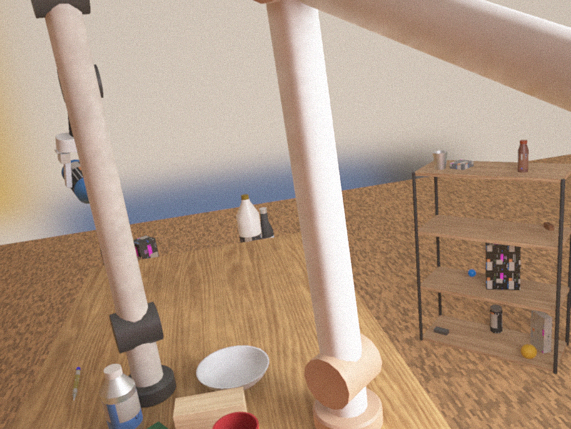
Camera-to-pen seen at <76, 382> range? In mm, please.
Approximately 1128 millimeters
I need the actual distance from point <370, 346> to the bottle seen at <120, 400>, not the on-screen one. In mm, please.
Approximately 448 millimeters
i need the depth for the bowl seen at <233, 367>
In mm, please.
Approximately 1119 millimeters
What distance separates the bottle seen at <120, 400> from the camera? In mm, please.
Approximately 927 millimeters
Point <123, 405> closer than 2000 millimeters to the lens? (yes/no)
Yes
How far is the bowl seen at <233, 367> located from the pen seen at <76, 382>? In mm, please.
Approximately 340 millimeters
